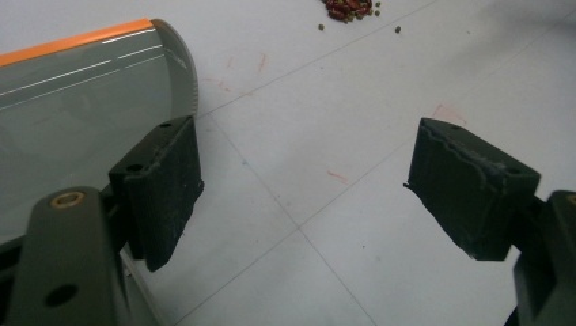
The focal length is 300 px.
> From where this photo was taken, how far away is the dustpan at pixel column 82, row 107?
Around 17.7 cm
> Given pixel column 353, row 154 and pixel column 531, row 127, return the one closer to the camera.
Pixel column 353, row 154
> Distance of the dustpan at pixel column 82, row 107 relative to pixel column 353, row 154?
Around 17.0 cm
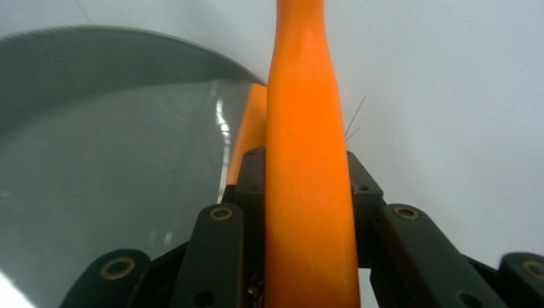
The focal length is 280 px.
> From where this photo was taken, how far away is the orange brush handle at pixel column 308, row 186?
Around 7.4 cm
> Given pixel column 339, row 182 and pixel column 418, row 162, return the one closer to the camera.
Pixel column 339, row 182
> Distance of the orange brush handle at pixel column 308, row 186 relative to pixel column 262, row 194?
Around 1.3 cm
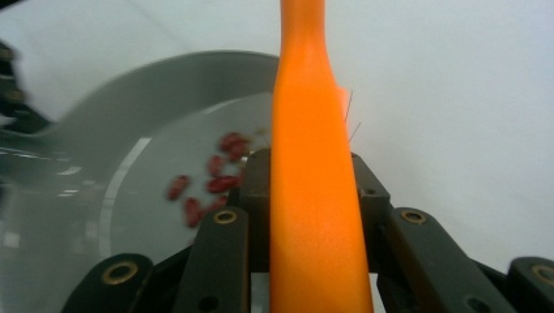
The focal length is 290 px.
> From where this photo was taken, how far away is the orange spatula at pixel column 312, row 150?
Around 8.1 cm
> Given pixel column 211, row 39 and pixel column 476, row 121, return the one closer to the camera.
Pixel column 476, row 121
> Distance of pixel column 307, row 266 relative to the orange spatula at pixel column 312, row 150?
Around 3.1 cm
